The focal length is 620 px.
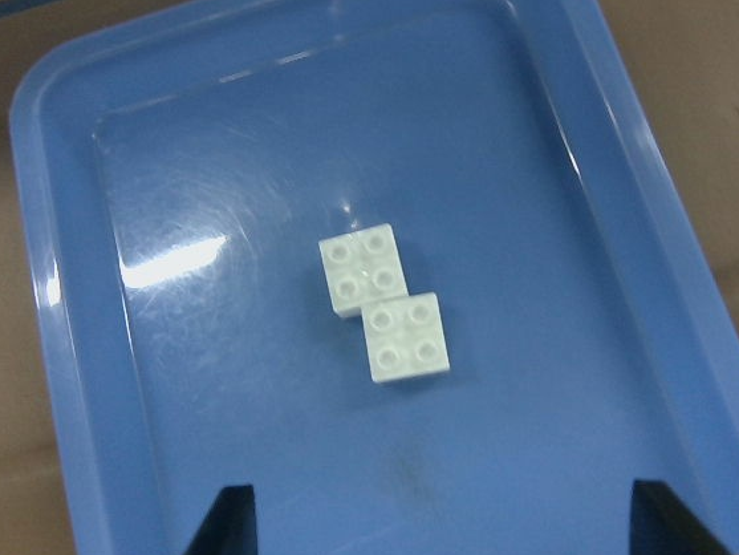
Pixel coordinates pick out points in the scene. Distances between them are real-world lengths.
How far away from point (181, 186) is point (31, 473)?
0.478ft

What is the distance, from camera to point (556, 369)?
0.843 feet

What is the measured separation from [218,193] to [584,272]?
0.565 feet

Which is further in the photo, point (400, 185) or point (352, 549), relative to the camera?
point (400, 185)

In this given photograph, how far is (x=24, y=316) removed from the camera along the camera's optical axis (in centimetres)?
29.7

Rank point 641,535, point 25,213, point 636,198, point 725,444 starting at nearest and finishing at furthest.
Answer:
point 641,535, point 725,444, point 636,198, point 25,213

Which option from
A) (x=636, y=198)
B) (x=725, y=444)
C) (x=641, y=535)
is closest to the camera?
(x=641, y=535)

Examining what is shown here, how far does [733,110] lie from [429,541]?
0.231 m

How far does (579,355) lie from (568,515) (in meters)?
0.065

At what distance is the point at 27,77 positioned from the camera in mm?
289

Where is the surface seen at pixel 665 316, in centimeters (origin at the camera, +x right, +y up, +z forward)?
(11.9, -1.6, 24.3)

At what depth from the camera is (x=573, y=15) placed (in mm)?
260

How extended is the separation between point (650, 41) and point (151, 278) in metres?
0.258

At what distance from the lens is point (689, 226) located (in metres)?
0.235

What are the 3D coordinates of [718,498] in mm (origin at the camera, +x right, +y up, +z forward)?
(135, -85, 233)

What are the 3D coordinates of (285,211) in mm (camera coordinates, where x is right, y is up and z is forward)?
(-39, 31, 290)

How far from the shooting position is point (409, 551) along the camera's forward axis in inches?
9.85

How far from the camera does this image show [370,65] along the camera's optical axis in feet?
0.985

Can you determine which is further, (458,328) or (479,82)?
(479,82)

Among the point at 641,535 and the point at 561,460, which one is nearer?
the point at 641,535

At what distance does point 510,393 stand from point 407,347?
0.049 m

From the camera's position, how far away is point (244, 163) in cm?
29.8

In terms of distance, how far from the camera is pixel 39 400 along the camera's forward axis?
0.944 ft
